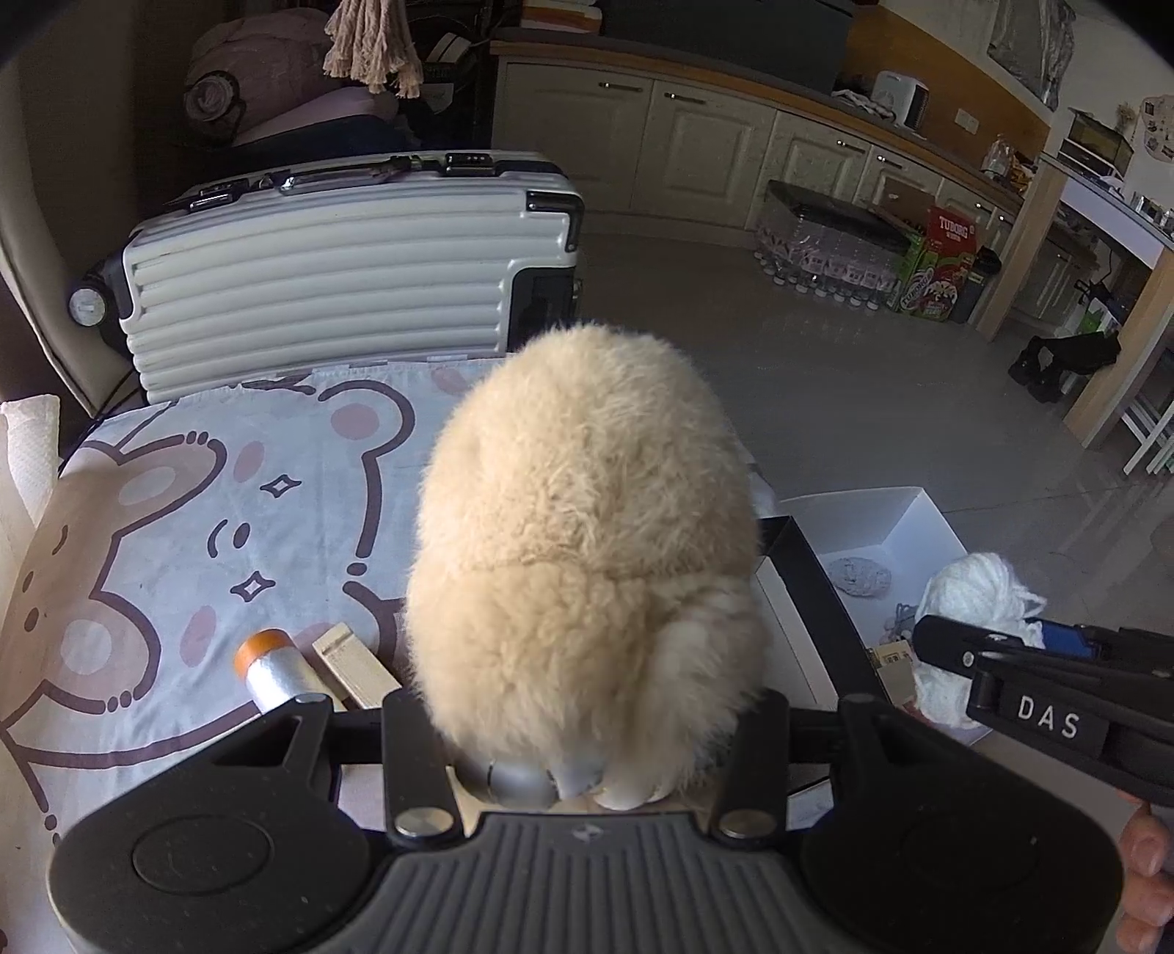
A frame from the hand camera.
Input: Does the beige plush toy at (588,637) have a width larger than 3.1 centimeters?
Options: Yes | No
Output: Yes
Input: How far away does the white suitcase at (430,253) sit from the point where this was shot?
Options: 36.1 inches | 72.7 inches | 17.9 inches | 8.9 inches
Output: 17.9 inches
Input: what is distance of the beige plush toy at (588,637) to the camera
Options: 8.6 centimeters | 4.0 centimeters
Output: 8.6 centimeters
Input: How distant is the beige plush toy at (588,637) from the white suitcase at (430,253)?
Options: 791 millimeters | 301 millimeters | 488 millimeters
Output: 488 millimeters
